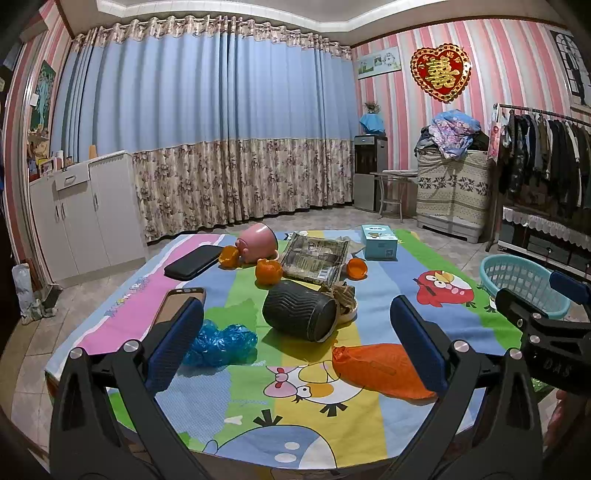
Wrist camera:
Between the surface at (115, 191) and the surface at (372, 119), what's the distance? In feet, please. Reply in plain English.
It's about 9.8 feet.
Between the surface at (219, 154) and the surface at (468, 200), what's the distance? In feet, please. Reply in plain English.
It's about 8.3 feet.
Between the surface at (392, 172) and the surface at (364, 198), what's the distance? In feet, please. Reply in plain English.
It's about 2.1 feet.
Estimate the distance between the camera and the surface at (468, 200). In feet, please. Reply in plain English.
Maybe 5.4 feet.
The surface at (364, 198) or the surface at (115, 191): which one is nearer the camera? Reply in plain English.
The surface at (115, 191) is in front.
